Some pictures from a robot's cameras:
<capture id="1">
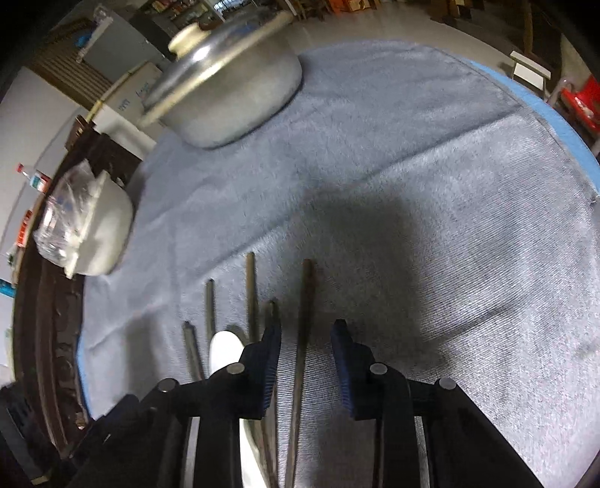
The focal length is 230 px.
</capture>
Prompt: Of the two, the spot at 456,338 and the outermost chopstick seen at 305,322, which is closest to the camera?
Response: the spot at 456,338

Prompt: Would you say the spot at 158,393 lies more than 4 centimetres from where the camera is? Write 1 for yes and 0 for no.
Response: 1

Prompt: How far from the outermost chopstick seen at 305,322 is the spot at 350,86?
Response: 22.6 centimetres

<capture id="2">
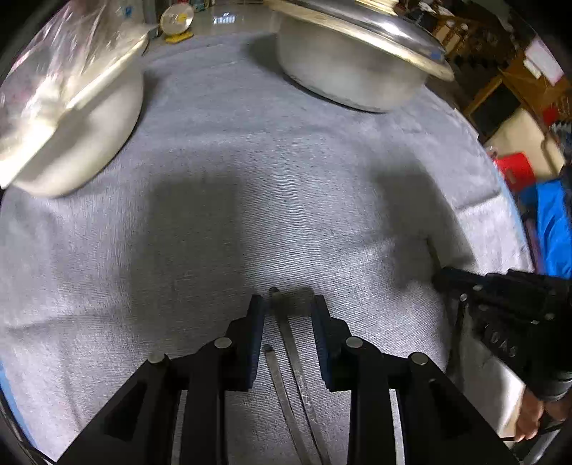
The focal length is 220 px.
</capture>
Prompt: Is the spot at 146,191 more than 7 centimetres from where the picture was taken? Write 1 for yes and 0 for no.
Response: 1

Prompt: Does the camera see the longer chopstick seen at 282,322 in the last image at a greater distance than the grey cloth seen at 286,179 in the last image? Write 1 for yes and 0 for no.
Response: 0

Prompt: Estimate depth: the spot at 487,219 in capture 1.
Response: 10.4 centimetres

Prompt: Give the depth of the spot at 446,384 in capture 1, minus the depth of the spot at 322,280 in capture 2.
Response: -7.5 centimetres

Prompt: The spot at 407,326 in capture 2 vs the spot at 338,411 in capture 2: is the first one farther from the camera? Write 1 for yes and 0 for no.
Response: 1

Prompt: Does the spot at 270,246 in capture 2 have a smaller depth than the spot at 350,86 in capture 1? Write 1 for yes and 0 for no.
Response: 1

